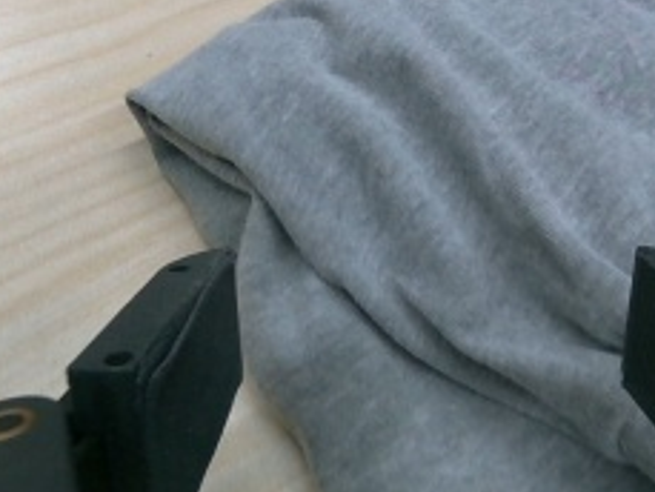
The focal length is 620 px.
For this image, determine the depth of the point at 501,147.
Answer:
about 159 millimetres
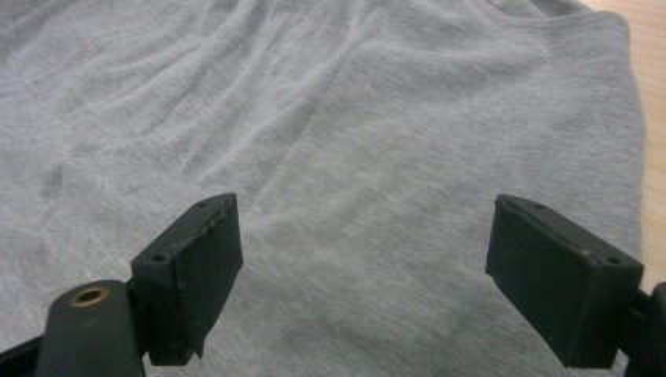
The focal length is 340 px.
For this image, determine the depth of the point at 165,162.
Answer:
about 178 millimetres
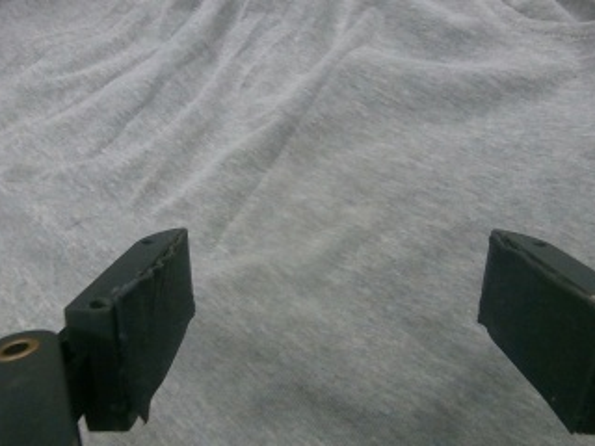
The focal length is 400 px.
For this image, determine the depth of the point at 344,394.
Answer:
about 123 millimetres
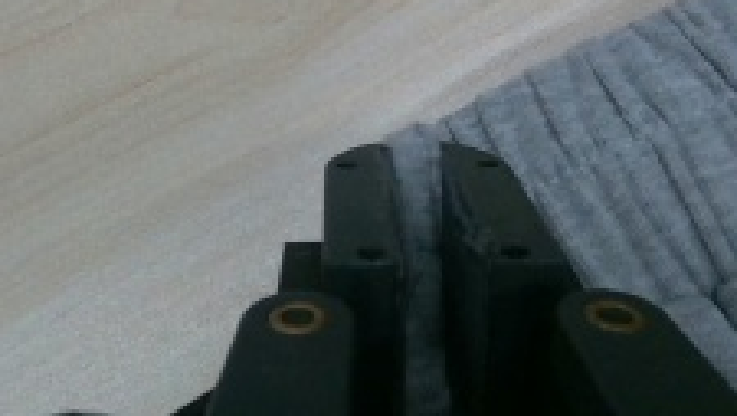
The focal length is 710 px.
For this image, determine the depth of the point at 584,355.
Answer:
about 66 millimetres
